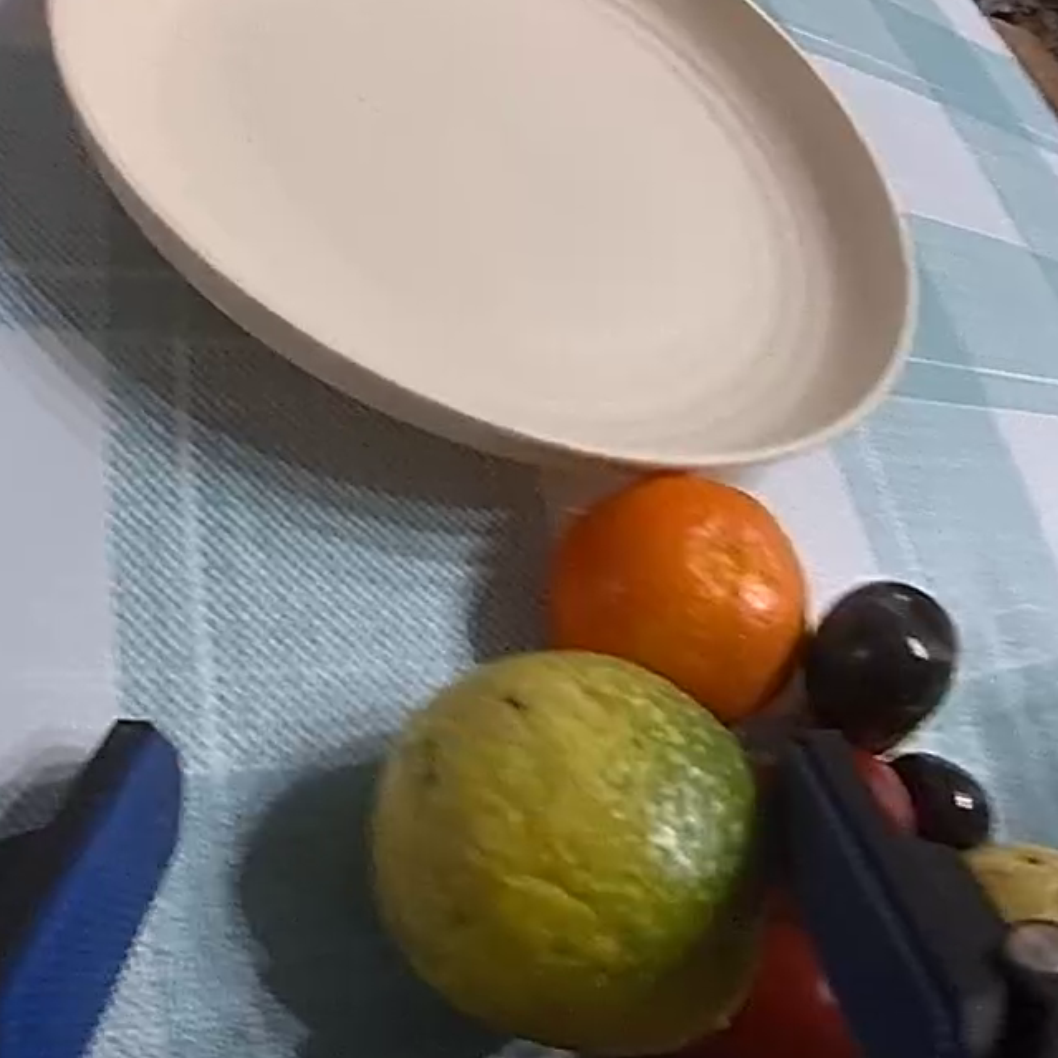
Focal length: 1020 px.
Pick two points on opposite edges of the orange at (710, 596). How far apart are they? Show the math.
Real size ~ 4.3 cm
Endpoints: (567, 531), (802, 638)
Apparent size = sqrt((802 - 567)**2 + (638 - 531)**2) = 258 px
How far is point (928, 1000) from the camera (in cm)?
7.0
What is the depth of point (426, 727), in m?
0.123
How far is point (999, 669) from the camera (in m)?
0.232
